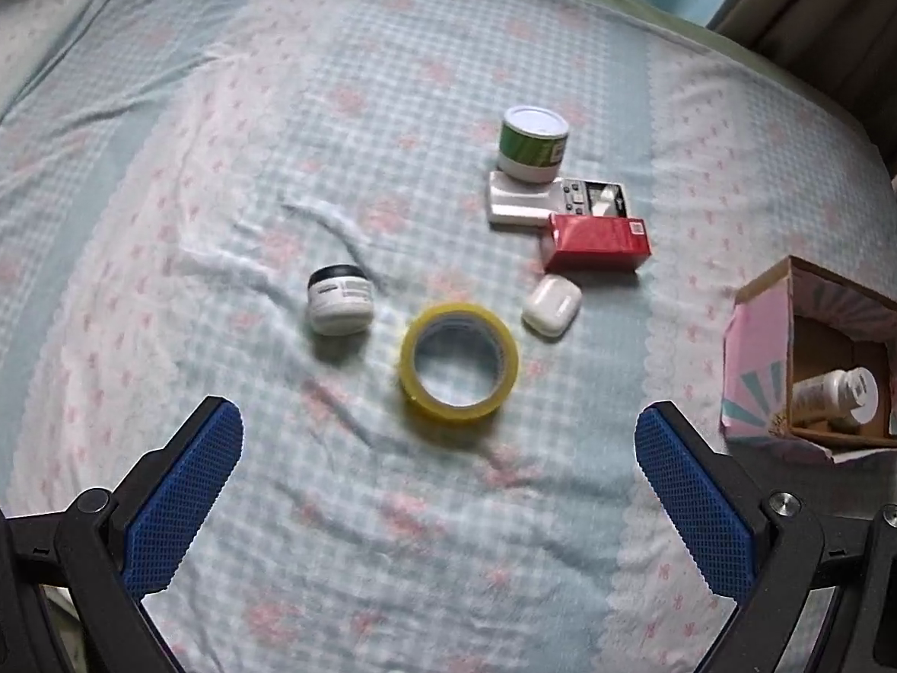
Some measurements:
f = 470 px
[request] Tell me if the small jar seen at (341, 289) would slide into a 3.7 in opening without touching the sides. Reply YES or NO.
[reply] YES
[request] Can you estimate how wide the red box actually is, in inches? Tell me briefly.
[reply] The real-world width of the red box is close to 2.0 in.
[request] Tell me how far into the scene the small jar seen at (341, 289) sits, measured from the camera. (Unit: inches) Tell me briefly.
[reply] The small jar seen at (341, 289) sits 14.7 in from the camera.
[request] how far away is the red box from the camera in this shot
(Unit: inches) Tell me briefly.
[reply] The range from the camera to the red box is 16.7 in.
